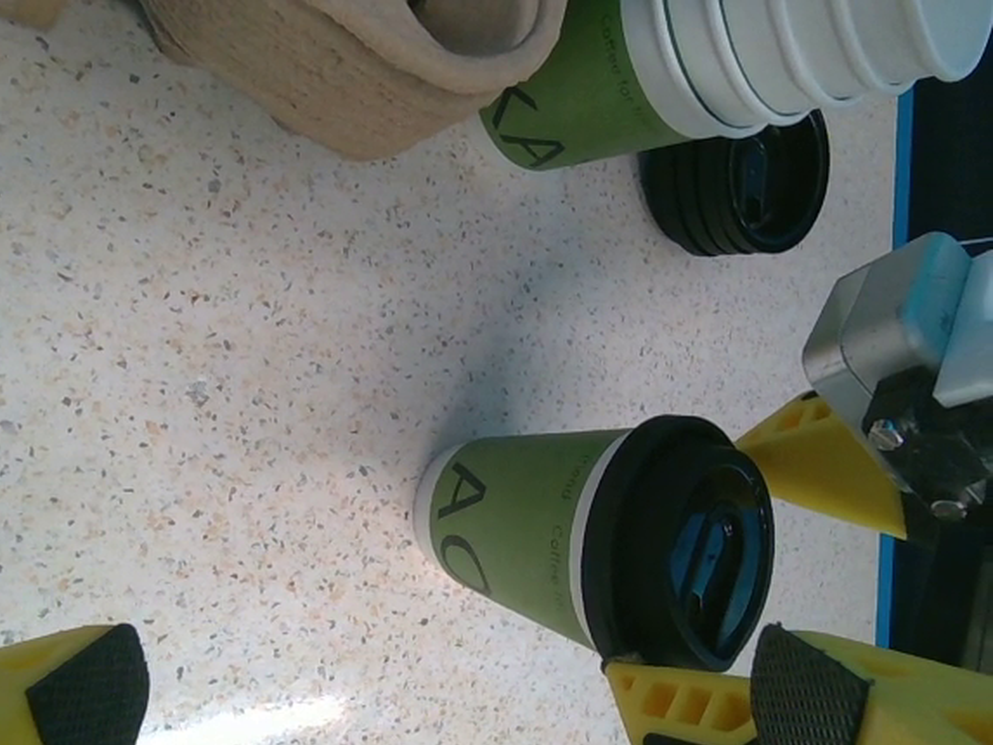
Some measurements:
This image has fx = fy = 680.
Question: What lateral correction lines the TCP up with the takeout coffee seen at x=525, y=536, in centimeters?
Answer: Close to 2.5 centimetres right.

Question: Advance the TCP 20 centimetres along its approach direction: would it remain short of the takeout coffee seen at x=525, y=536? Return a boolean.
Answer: False

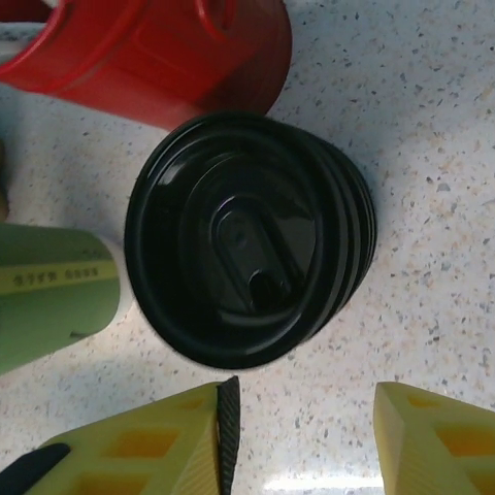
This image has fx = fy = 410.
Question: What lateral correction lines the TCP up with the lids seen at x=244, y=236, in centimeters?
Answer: Close to 2.2 centimetres left.

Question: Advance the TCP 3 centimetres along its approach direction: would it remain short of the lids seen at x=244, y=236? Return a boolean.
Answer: True

